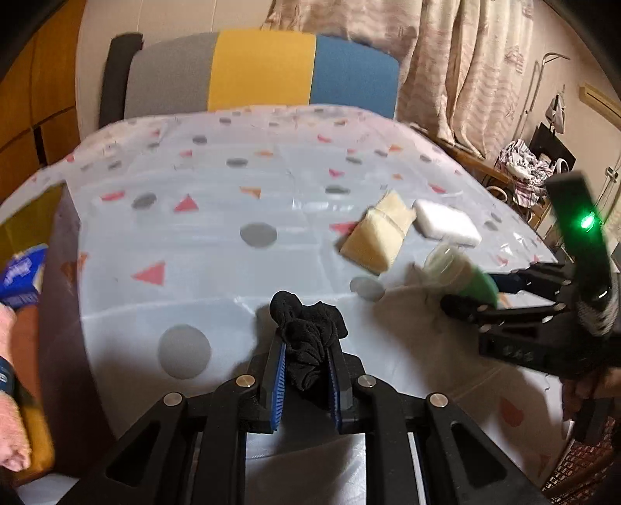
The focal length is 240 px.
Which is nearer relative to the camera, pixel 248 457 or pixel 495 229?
pixel 248 457

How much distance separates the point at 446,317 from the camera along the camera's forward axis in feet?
0.558

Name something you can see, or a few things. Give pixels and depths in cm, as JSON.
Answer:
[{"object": "table", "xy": [217, 279], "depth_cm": 15.3}, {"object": "bunched black sock", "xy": [308, 336], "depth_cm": 10.5}]

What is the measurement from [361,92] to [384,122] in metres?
0.386

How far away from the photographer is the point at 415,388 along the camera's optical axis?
0.124 metres

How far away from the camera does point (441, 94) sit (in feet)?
2.427

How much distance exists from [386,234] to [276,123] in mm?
522

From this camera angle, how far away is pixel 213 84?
621mm

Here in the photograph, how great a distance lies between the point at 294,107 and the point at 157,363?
0.828 meters

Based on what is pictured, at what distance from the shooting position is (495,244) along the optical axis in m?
0.282

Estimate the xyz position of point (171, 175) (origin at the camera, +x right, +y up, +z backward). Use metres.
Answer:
(-0.171, 0.123, -0.253)

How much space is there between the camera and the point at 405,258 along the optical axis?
0.699ft

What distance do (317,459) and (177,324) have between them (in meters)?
0.106

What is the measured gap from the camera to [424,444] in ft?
0.172

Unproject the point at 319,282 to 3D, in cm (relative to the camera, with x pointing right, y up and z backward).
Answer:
(1.0, -0.8, -17.2)

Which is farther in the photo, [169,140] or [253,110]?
[253,110]

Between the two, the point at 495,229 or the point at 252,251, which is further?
the point at 495,229

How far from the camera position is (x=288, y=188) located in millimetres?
262
